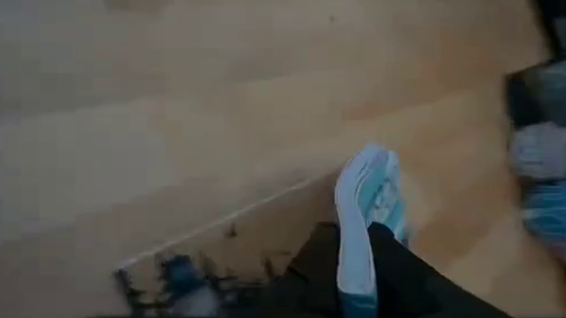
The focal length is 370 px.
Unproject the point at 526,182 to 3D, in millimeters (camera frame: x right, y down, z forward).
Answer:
(268, 26, 379)

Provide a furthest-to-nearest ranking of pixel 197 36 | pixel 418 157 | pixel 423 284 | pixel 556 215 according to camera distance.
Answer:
pixel 556 215 → pixel 418 157 → pixel 197 36 → pixel 423 284

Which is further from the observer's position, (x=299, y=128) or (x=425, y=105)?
(x=425, y=105)

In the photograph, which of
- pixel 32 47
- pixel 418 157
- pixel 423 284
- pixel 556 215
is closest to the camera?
pixel 423 284

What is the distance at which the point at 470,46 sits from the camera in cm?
37.3

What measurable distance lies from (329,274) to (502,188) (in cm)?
35.6

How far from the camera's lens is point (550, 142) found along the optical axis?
1.171 feet

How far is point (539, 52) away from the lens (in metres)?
0.50

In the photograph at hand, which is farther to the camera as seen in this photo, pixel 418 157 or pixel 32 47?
pixel 418 157

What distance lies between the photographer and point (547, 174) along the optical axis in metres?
0.36

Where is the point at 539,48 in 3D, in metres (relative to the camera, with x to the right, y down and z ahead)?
(0.372, -0.160, 0.502)

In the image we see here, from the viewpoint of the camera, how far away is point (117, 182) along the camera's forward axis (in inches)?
6.80

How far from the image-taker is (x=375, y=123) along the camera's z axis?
27.1cm

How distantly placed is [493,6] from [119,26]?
1.414 feet

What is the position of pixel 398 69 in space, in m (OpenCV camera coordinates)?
(0.096, -0.075, 0.298)

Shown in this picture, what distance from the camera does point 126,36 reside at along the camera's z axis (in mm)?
189

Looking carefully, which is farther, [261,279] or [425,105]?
[425,105]

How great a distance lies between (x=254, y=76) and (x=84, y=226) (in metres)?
0.12

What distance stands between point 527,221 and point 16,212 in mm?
427

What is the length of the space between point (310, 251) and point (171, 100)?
0.14 meters

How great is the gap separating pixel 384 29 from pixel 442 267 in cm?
20.0

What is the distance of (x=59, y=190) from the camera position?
0.16 metres

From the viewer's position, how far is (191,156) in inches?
7.61
